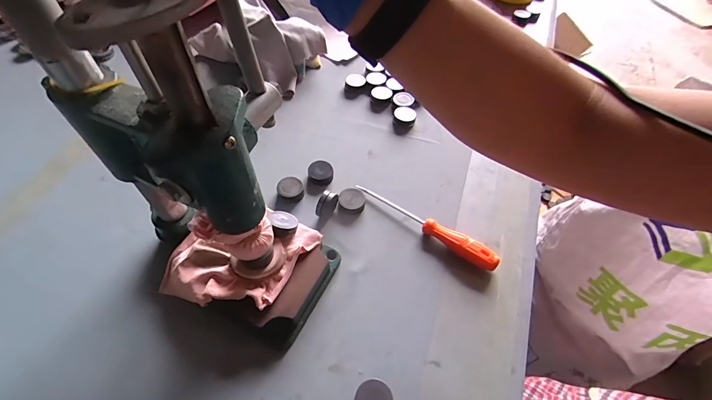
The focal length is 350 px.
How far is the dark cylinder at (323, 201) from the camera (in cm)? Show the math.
Edge pixels: (328, 190), (318, 216)
True span across the view: about 3.3 cm
Span in pixels = sqrt((328 - 318)^2 + (216 - 190)^2) = 28 px
Distance = focal length * true span / span in pixels = 350 * 3.3 / 28 = 41.2 cm
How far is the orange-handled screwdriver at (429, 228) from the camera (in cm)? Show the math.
Edge pixels: (355, 187), (500, 259)
True span across the view: about 19.3 cm
Span in pixels = sqrt((500 - 355)^2 + (259 - 187)^2) = 162 px
Distance = focal length * true span / span in pixels = 350 * 19.3 / 162 = 41.7 cm
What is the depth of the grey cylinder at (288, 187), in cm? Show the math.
Edge pixels: (276, 188), (304, 188)
True span across the view: about 3.6 cm
Span in pixels = 304 - 276 = 28 px
Distance = focal length * true span / span in pixels = 350 * 3.6 / 28 = 45.0 cm
